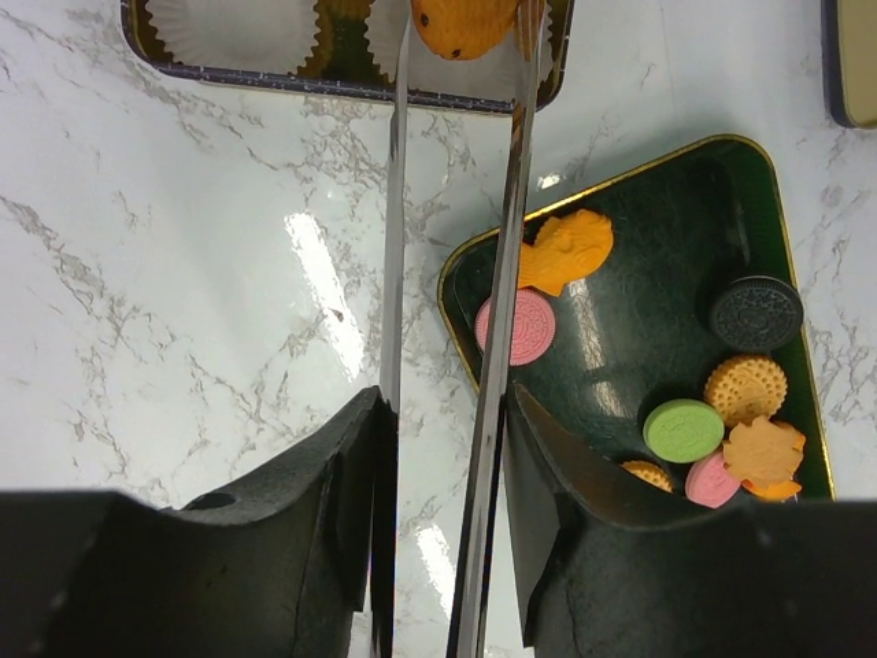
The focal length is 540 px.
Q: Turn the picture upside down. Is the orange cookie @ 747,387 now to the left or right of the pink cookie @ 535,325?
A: Left.
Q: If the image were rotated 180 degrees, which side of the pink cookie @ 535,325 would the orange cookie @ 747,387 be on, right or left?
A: Left.
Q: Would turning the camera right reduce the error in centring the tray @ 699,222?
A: Yes.
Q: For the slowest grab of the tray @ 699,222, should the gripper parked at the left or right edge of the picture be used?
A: Left.
